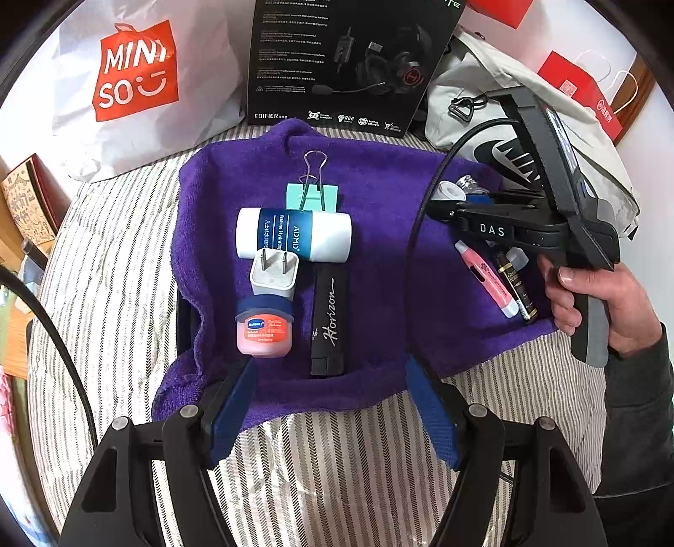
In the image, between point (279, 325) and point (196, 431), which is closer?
point (196, 431)

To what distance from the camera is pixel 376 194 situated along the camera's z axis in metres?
0.23

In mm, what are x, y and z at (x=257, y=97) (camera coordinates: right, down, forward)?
(-86, -220, 223)

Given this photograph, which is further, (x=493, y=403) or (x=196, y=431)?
(x=493, y=403)

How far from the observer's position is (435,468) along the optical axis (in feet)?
0.47

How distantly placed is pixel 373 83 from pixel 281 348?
0.962ft

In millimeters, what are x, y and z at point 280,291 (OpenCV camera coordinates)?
(-31, 0, 148)

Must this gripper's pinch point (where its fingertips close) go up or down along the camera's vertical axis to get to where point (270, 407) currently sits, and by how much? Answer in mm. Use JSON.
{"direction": "down", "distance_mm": 25}

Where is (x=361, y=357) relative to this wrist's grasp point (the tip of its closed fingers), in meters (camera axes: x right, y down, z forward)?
(0.018, 0.008, 0.035)

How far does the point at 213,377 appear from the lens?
12.0 centimetres

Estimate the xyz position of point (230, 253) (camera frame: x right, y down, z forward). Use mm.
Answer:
(-76, -28, 178)

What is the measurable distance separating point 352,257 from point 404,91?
0.753ft

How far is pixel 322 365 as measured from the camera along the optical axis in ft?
0.48

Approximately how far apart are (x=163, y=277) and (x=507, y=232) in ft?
0.82

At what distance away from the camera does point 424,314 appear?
0.19m

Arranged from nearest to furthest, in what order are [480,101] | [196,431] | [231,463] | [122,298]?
[196,431], [231,463], [122,298], [480,101]

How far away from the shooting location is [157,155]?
20.1 cm

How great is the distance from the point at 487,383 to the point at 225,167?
288mm

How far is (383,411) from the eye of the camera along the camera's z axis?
0.16 m

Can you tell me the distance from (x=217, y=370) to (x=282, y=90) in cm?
28.5

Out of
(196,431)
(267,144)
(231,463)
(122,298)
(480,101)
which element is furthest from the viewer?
(480,101)

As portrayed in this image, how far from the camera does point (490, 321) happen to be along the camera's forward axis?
0.653 feet

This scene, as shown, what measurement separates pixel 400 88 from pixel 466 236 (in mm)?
194

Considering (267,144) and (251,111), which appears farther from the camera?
(251,111)

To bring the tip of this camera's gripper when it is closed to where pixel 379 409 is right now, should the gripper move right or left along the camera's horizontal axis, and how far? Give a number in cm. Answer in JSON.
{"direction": "right", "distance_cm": 3.1}

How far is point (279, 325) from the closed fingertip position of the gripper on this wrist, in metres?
0.04

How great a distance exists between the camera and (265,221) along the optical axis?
0.15m
